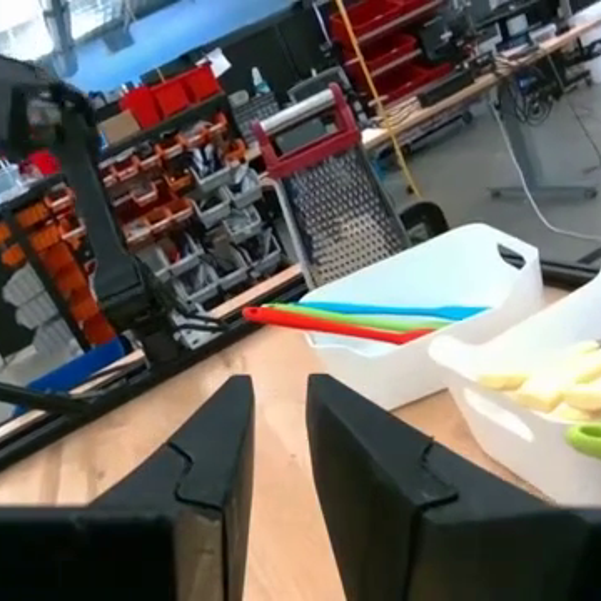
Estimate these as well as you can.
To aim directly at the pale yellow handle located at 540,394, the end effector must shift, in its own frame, down.
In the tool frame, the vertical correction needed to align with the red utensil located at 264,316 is 0.126m down.
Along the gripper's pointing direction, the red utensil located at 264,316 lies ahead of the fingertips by 0.359m.
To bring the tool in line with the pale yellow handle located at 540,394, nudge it right.
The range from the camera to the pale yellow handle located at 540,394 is 0.266m.
